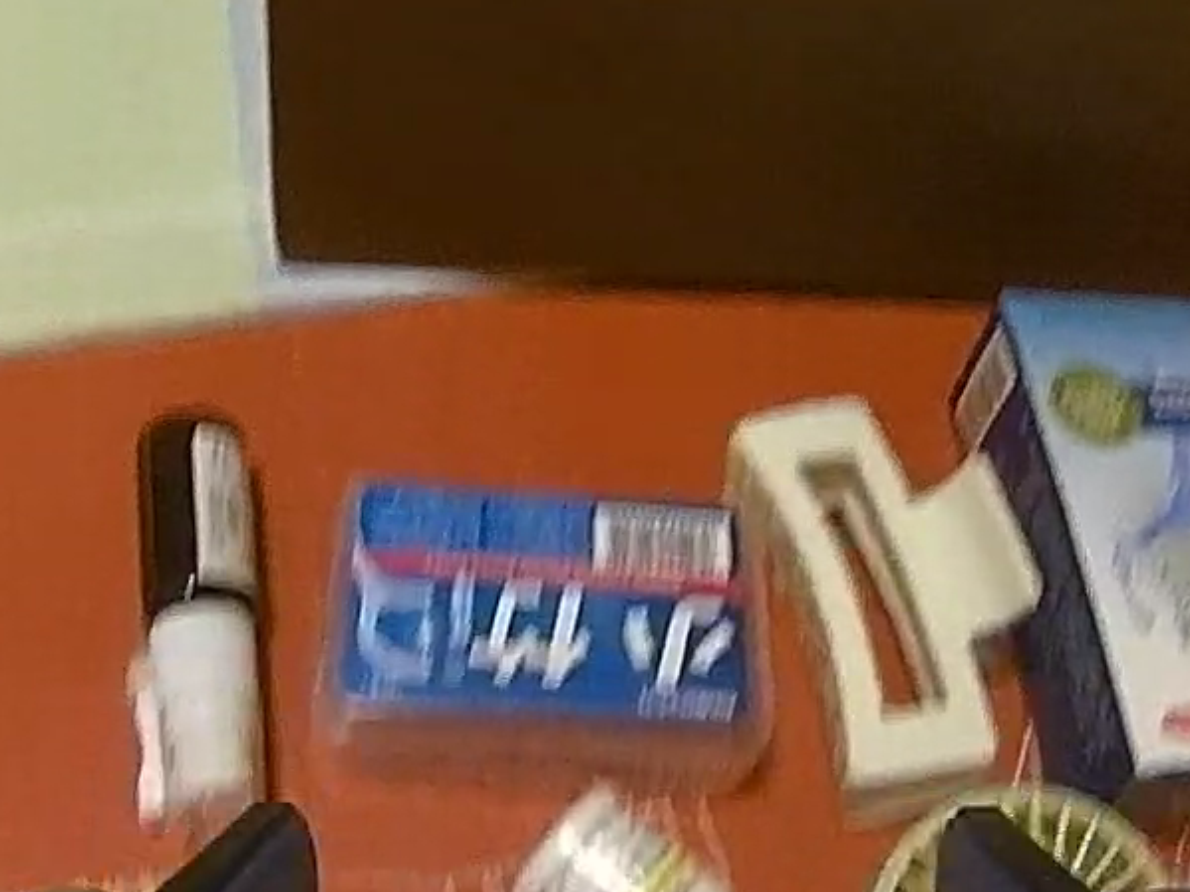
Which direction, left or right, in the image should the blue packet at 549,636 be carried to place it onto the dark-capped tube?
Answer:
left
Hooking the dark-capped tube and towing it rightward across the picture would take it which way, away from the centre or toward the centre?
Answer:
toward the centre
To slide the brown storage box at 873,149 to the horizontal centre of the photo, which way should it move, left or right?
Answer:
left
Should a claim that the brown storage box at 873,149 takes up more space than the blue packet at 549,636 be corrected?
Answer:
no
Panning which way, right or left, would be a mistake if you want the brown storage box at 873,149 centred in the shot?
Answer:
left
